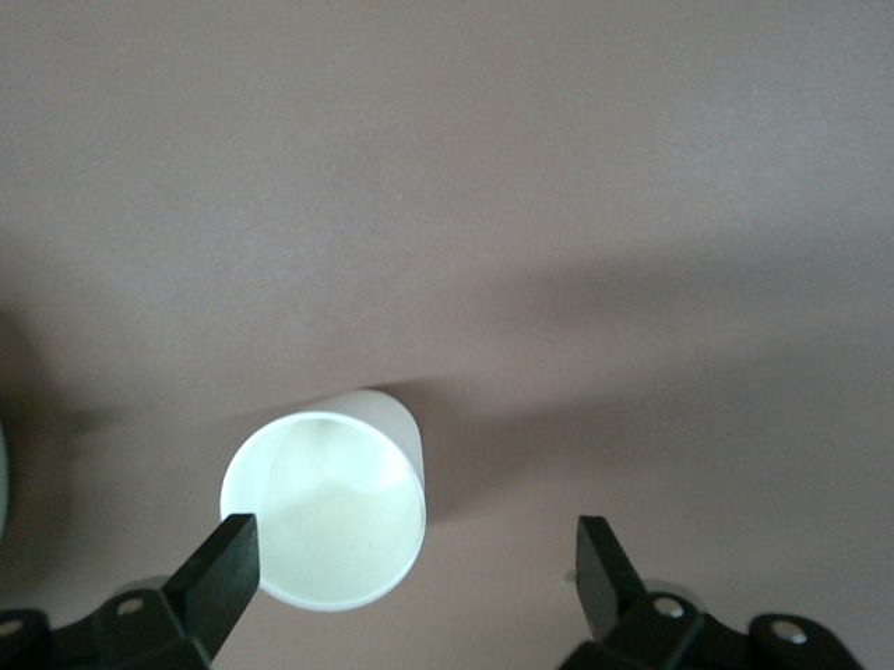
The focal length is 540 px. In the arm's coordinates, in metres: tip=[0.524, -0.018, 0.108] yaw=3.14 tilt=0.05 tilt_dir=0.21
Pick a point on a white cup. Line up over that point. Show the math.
White cup: at (330, 480)
Spot straight below the gripper: (428, 498)
Offset right in the picture ≈ -0.056 m
Offset up in the picture ≈ -0.017 m (measured in the arm's xy plane; from this camera angle, the point appears above the landing spot)
Picture right, in the arm's axes = (cos(yaw), sin(yaw)) = (cos(3.14), sin(3.14)) = (-1.000, 0.002)
Picture up, in the arm's axes = (-sin(yaw), cos(yaw)) = (-0.002, -1.000)
Move = offset right × picture right + offset up × picture up = -0.056 × (-1.000, 0.002) + (-0.017) × (-0.002, -1.000) = (0.056, 0.017) m
New position = tip + move = (0.524, -0.018) + (0.056, 0.017) = (0.580, -0.001) m
Distance to move = √(0.056² + 0.017²) = 0.059 m
Already lined up (within 0.02 m)? 0.059 ≥ 0.02, so no
